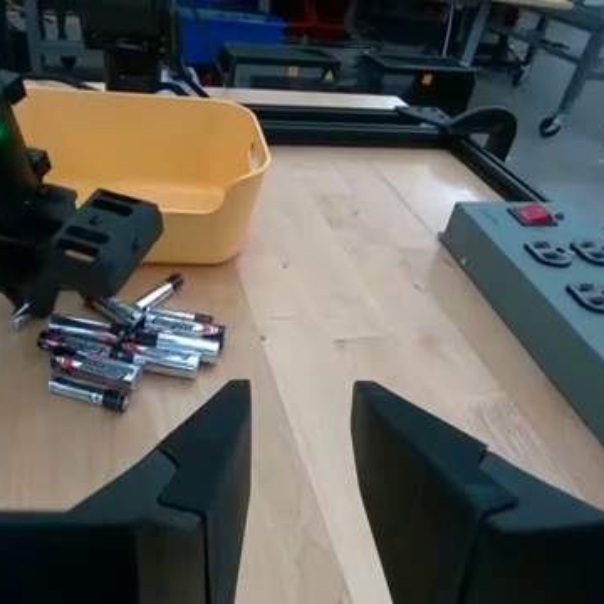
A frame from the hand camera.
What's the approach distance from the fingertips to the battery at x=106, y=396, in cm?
15.4
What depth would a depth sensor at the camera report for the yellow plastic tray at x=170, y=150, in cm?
46.2
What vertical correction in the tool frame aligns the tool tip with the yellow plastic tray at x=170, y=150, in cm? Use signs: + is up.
+1.7
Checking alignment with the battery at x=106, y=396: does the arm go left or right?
left
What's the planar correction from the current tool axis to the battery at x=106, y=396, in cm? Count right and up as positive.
[-8.8, -8.9]
